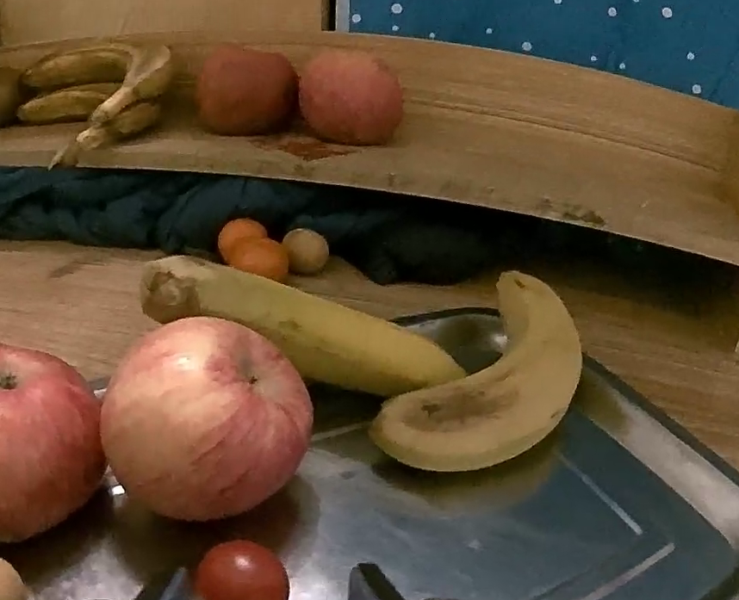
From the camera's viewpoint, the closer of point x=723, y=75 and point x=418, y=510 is point x=418, y=510.
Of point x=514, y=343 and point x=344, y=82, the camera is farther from point x=344, y=82.
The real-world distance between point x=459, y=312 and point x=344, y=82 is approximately sixteen centimetres.
